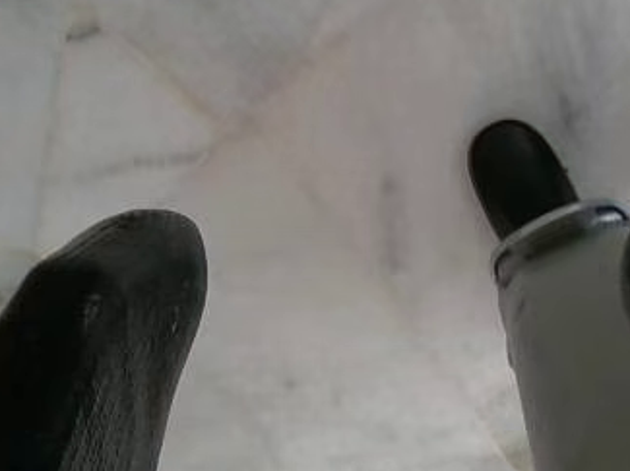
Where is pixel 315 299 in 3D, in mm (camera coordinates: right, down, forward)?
(0, 54, 674)

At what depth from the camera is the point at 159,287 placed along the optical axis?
85 millimetres

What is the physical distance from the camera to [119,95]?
67.7cm

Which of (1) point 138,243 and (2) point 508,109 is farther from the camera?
(2) point 508,109

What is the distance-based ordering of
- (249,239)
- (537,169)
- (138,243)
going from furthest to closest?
(249,239), (537,169), (138,243)

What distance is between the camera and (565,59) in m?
0.619

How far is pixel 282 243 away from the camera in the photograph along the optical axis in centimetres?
67.1

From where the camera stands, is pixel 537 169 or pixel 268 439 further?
pixel 268 439

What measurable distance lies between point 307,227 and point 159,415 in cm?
57.6

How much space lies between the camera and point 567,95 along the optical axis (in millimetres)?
622

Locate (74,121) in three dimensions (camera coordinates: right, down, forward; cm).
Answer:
(-20.7, -9.9, 68.5)

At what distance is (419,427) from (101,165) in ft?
1.156

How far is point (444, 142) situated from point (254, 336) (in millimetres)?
231

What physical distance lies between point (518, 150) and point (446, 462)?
0.900ft

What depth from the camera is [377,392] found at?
679 mm

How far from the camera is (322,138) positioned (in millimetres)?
655

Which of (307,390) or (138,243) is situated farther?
(307,390)

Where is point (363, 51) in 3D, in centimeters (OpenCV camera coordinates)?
(4.0, -15.2, 64.2)

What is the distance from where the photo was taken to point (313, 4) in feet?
2.111

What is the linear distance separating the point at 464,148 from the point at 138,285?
0.584 meters

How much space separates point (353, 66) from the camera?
645 mm

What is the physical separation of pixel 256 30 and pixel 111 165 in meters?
0.171

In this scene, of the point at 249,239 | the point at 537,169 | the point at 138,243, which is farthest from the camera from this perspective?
the point at 249,239
